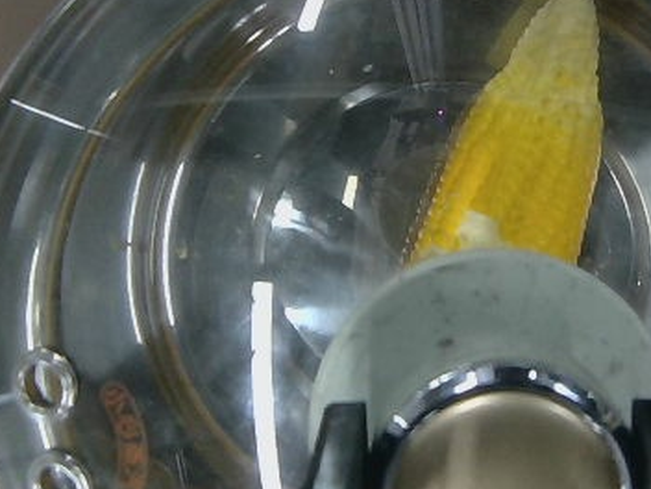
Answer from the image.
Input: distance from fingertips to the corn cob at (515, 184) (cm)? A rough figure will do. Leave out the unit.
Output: 9
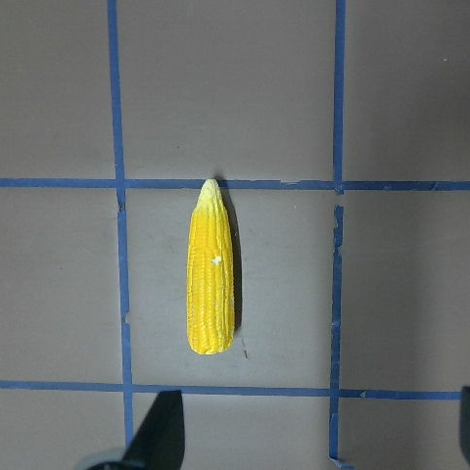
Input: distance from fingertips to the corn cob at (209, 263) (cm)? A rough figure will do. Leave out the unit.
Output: 33
